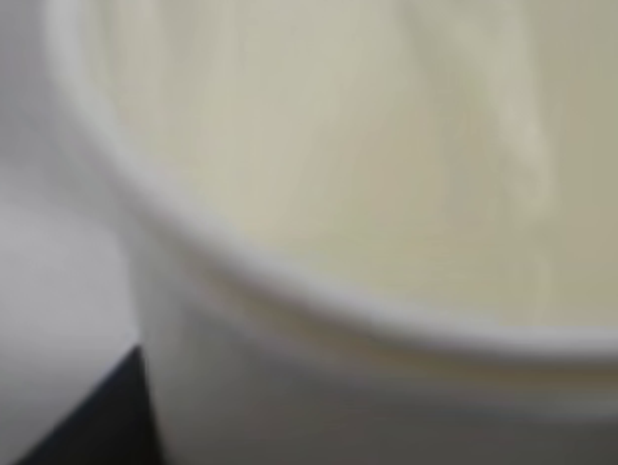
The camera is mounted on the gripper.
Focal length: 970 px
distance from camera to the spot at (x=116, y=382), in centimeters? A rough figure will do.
Approximately 11 cm.
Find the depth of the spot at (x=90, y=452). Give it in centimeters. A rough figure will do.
9 cm.
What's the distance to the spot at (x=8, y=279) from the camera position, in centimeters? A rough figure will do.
It's 19 cm away.
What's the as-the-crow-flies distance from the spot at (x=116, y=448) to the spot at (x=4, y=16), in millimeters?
Straight line: 189 mm.
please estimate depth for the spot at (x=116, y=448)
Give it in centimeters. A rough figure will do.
10 cm from the camera.
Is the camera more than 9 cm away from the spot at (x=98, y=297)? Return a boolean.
true
